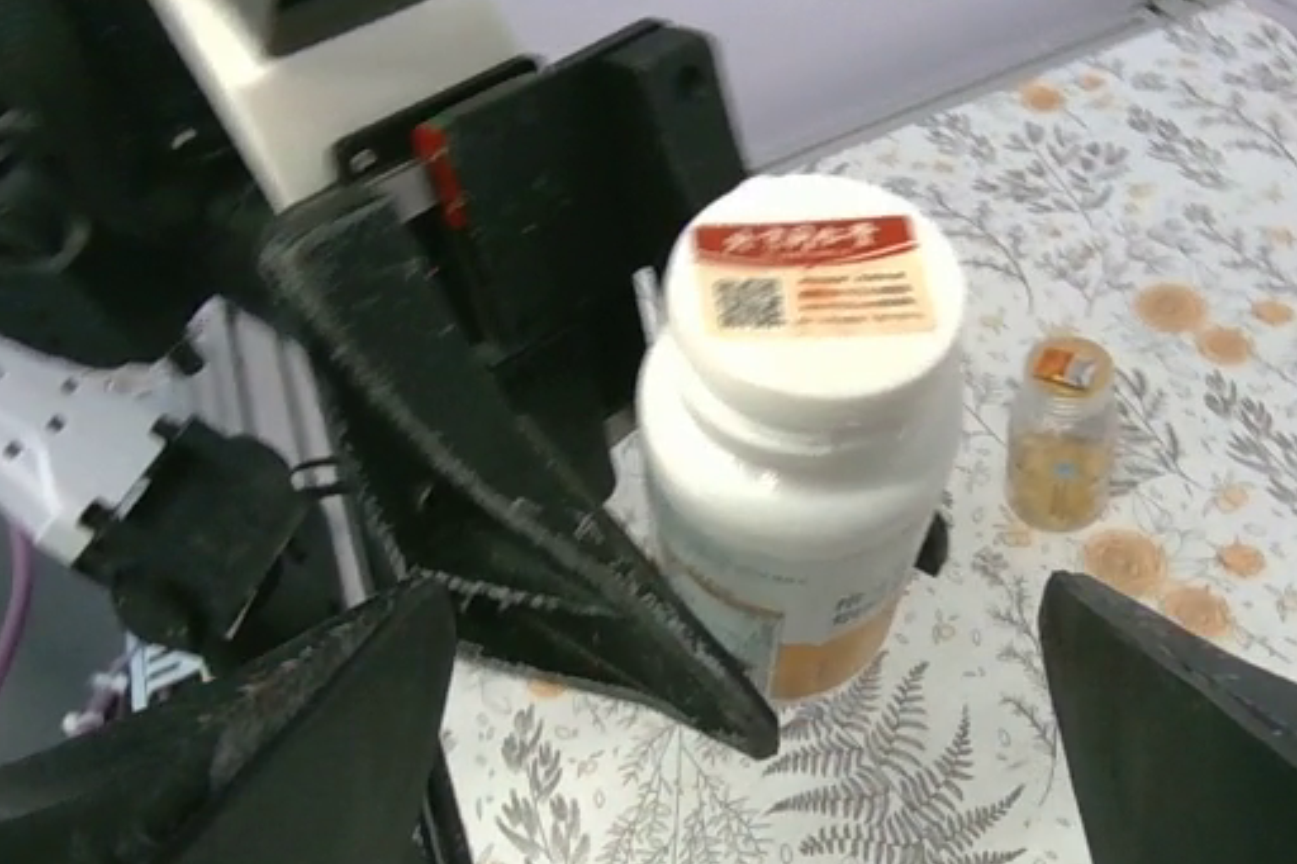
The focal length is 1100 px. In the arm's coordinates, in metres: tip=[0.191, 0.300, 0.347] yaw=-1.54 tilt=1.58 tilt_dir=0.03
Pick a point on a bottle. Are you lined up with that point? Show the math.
Bottle: at (804, 366)
Where the gripper would land if lowered straight down: below the picture
Error right in the picture: about 0.012 m
Error up in the picture: about 0.016 m
Picture right, in the arm's axes = (cos(yaw), sin(yaw)) = (cos(-1.54), sin(-1.54)) = (0.031, -1.000)
Picture up, in the arm's axes = (-sin(yaw), cos(yaw)) = (1.000, 0.031)
Move = error right * picture right + error up * picture up = 0.012 * (0.031, -1.000) + 0.016 * (1.000, 0.031) = (0.016, -0.012) m
Goal = tip + move = (0.191, 0.300) + (0.016, -0.012) = (0.207, 0.288) m
Length of the move = sqrt(0.016^2 + (-0.012)^2) = 0.02000 m
Lined up (within 0.02 m)? 0.02000 >= 0.02, so no
